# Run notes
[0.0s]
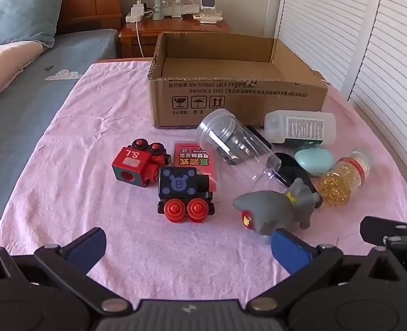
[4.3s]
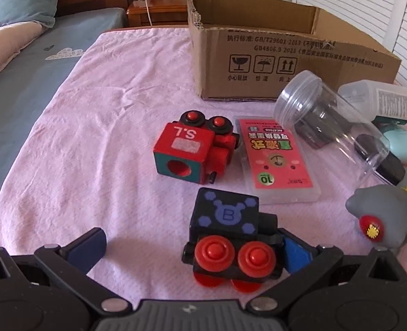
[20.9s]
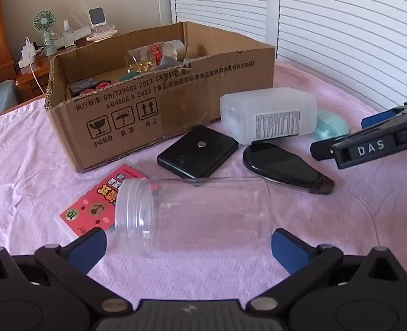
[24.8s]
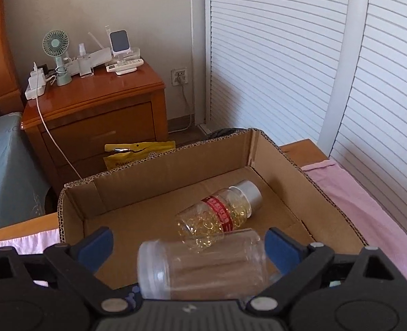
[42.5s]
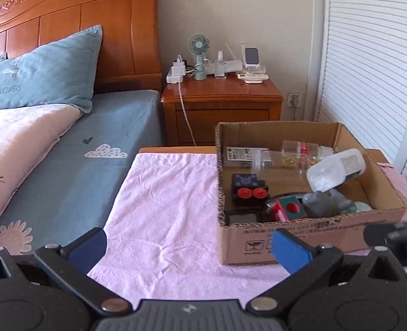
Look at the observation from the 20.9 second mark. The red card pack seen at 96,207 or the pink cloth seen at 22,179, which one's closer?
Of the pink cloth seen at 22,179 and the red card pack seen at 96,207, the camera is closer to the red card pack.
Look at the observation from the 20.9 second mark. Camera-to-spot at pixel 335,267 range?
The camera depth at the spot at pixel 335,267 is 7.8 cm.
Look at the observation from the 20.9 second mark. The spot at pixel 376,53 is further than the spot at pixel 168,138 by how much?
The depth offset of the spot at pixel 376,53 relative to the spot at pixel 168,138 is 15.1 cm.
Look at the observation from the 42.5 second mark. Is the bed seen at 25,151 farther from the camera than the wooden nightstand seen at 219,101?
no
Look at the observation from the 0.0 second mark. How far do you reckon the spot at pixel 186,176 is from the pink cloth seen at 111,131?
The estimated distance from the pink cloth seen at 111,131 to the spot at pixel 186,176 is 16.3 cm.
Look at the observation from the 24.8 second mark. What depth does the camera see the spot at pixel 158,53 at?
From the lens, the spot at pixel 158,53 is about 109.7 cm away.
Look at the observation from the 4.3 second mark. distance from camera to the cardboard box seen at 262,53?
The camera is separated from the cardboard box seen at 262,53 by 21.6 cm.
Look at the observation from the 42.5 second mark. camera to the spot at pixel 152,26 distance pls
The depth of the spot at pixel 152,26 is 97.4 cm.
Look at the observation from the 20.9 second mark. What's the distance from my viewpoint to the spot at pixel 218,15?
The range from the camera to the spot at pixel 218,15 is 89.9 cm.
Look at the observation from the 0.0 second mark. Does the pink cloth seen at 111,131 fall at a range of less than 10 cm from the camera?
no
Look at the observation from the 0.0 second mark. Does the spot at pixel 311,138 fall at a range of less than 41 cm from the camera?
yes
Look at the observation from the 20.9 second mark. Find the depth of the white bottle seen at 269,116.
The white bottle seen at 269,116 sits 22.4 cm from the camera.
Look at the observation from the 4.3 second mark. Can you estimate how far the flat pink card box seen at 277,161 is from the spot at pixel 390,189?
From the spot at pixel 390,189 to the flat pink card box seen at 277,161 it is 8.9 cm.
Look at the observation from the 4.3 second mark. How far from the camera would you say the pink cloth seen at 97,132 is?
The pink cloth seen at 97,132 appears at a camera distance of 21.7 cm.
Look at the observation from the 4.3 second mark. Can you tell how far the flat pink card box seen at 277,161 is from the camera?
By my estimate, the flat pink card box seen at 277,161 is 18.7 cm from the camera.
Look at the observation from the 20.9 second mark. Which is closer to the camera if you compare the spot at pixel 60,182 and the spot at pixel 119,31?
Of the two, the spot at pixel 60,182 and the spot at pixel 119,31, the one nearest the camera is the spot at pixel 60,182.
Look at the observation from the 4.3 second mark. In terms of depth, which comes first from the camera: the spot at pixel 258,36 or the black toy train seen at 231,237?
Of the spot at pixel 258,36 and the black toy train seen at 231,237, the shallower in depth is the black toy train seen at 231,237.
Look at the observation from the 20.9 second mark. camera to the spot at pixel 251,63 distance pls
The distance between the camera and the spot at pixel 251,63 comes out to 26.2 cm.
